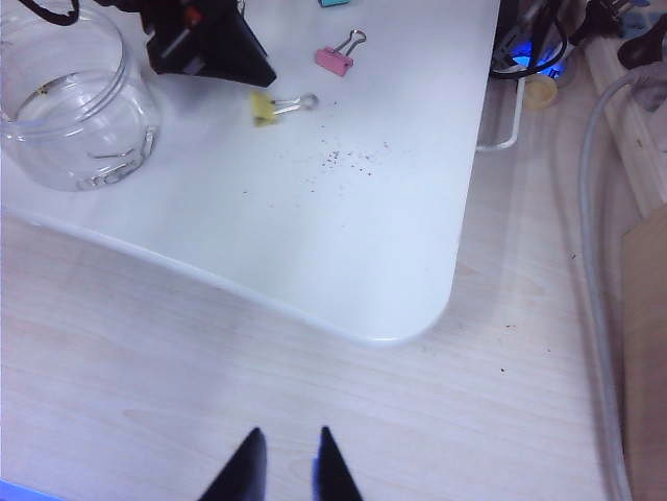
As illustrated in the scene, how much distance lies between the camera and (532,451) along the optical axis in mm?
315

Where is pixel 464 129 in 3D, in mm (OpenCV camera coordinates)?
(92, -88, 352)

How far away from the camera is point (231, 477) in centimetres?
8.0

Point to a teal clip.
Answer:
(335, 0)

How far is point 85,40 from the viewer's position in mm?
371

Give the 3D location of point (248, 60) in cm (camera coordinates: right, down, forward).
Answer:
(-5.7, -11.9, 30.1)

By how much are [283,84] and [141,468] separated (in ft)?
0.931

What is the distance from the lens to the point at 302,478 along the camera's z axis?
30.2 centimetres

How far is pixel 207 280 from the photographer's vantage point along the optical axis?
29.7cm

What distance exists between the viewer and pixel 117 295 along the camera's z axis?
0.347 m

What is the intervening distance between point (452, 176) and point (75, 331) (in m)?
0.286

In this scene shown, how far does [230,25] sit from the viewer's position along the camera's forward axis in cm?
27.4

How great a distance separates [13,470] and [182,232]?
182 mm

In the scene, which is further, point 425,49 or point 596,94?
point 596,94

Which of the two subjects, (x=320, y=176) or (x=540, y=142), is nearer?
(x=320, y=176)

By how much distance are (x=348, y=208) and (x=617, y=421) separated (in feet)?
0.766

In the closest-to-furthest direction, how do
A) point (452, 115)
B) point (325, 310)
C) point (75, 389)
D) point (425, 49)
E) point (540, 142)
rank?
point (325, 310) < point (75, 389) < point (452, 115) < point (425, 49) < point (540, 142)

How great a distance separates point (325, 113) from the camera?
35.3cm

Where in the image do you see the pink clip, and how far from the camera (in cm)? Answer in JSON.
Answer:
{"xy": [337, 61], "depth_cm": 36.4}
